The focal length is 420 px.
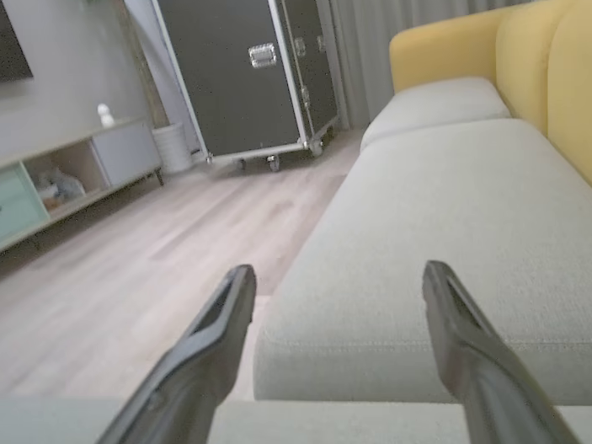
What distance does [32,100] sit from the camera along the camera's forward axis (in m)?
2.64

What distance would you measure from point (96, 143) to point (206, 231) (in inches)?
42.09

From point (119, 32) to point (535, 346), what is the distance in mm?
3697

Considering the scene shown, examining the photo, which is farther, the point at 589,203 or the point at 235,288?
the point at 589,203

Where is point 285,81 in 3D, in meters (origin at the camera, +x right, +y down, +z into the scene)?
(-0.059, -0.816, 2.470)

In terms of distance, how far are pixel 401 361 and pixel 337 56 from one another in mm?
3283

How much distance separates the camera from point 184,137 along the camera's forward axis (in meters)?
3.43

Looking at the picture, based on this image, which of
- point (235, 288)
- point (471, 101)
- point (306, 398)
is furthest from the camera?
point (471, 101)

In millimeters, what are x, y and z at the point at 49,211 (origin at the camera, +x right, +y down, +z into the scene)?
(-1342, -52, 2383)

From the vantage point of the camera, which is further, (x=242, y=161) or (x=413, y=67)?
(x=242, y=161)

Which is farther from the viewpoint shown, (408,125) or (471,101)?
(471,101)

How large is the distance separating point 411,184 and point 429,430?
62.1 centimetres

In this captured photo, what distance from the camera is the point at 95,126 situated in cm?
306.4

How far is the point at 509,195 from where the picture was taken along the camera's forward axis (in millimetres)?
718

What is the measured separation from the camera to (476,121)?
1312 millimetres

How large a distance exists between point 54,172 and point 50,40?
2.873ft

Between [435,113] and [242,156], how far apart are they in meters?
1.43

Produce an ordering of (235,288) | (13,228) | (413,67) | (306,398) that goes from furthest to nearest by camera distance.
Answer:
(413,67) → (13,228) → (306,398) → (235,288)

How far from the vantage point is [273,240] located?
5.642ft

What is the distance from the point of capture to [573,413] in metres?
0.32

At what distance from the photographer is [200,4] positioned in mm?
2438

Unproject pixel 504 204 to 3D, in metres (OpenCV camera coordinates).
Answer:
(0.360, -0.031, 0.689)

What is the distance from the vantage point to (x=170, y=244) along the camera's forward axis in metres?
1.97
